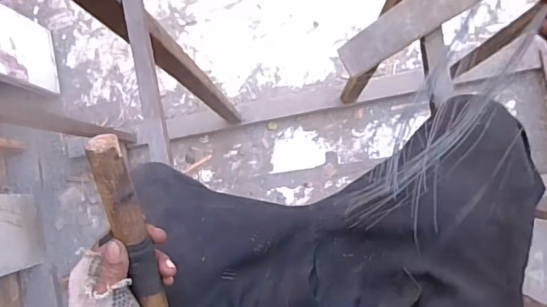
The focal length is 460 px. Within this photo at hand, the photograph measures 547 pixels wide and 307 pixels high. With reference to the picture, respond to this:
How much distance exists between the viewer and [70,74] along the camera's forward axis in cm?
268.0

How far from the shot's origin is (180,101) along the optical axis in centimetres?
257.4

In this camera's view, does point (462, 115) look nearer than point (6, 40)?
Yes

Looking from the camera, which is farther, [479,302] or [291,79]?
[291,79]

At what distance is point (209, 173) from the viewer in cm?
257.4

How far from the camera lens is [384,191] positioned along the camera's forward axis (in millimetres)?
541

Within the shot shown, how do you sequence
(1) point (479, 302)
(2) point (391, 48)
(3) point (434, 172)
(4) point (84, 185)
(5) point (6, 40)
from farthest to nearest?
(4) point (84, 185) > (5) point (6, 40) > (2) point (391, 48) > (3) point (434, 172) > (1) point (479, 302)

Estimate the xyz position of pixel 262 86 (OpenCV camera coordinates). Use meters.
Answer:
(-0.068, -0.362, 2.580)

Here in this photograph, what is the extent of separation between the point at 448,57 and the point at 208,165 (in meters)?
1.35

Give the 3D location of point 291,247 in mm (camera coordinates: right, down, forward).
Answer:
(22, 120, 574)

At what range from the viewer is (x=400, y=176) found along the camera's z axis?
0.54m

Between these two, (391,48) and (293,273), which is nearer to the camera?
(293,273)

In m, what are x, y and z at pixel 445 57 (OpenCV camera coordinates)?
(0.836, -0.463, 2.372)

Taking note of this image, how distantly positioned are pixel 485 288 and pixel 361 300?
12.9cm

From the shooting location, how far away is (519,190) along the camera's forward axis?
570mm

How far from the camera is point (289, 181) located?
2.56m

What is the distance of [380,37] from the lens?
74.3 cm

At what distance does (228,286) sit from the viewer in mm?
536

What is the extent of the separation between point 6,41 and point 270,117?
141.5 cm

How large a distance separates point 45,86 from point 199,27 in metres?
0.97

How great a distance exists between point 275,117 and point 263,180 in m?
0.36

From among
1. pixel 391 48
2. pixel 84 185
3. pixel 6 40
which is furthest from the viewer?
pixel 84 185

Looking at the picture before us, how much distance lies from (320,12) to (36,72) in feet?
5.22
